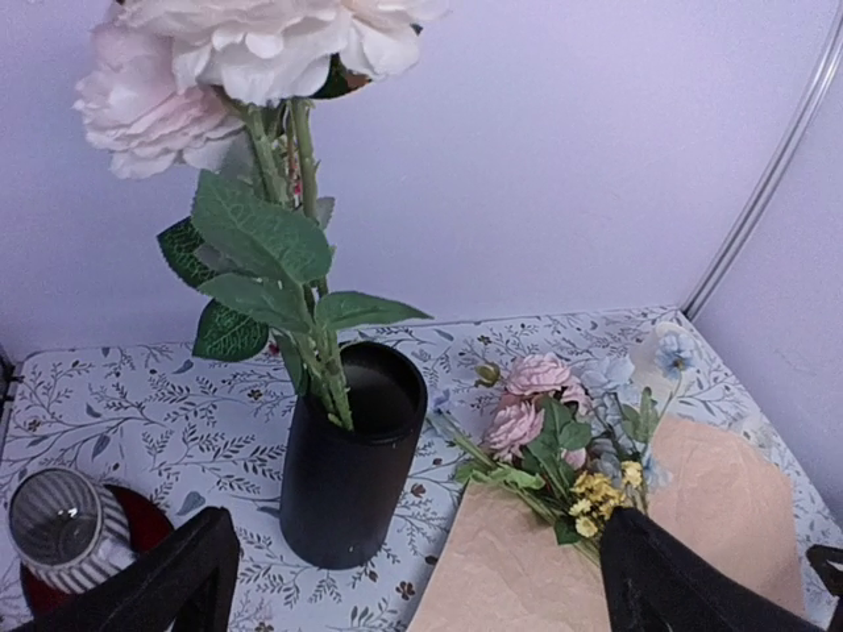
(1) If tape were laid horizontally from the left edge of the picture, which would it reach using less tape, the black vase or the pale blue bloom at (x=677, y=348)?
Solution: the black vase
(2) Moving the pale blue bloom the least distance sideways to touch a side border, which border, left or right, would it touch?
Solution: right
